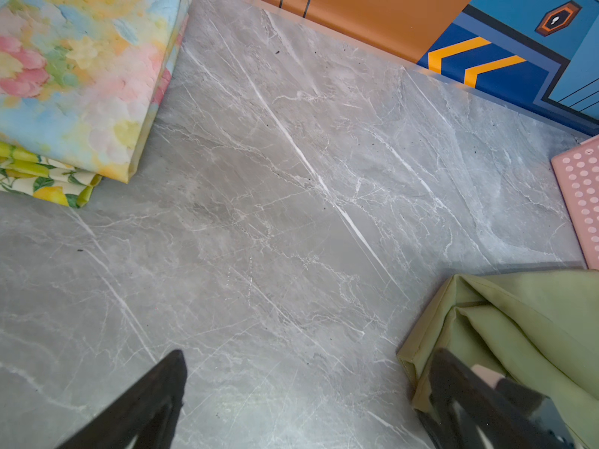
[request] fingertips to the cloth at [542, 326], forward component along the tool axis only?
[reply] about 15.4 centimetres
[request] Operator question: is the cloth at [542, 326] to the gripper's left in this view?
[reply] no
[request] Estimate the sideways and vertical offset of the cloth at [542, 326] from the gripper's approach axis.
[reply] 27.9 centimetres to the right, 15.5 centimetres down
